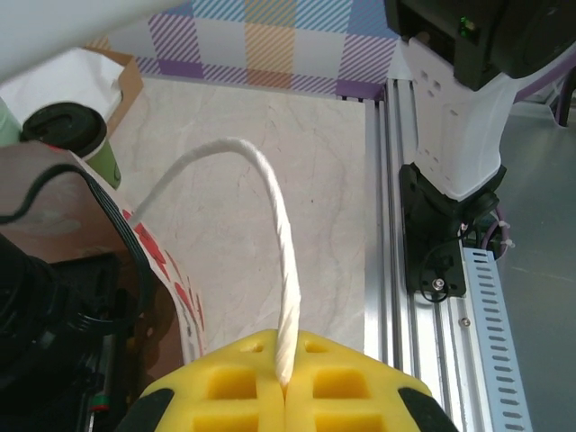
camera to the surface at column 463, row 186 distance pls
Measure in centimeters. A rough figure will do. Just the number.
33
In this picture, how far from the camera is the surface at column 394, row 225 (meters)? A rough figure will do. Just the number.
0.48
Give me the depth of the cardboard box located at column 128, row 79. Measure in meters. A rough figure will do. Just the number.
0.56
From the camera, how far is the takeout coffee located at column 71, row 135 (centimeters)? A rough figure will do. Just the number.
38
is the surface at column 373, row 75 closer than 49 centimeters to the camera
no
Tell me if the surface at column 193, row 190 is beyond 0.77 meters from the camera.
no
